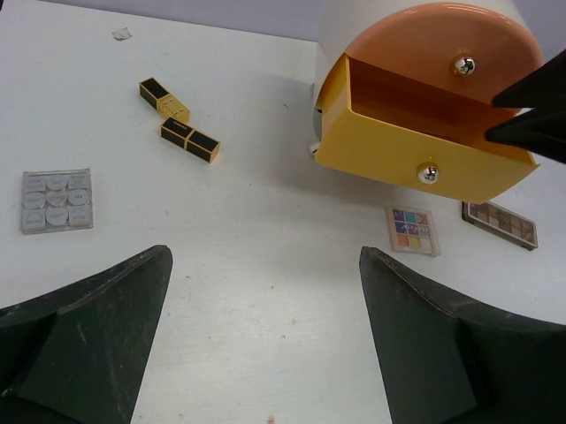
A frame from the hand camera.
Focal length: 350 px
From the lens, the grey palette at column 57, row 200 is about three hundred seventy millimetres away.
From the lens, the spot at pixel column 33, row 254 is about three hundred forty-one millimetres away.
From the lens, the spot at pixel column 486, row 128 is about four hundred nineteen millimetres away.
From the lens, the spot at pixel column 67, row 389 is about seventy-nine millimetres away.
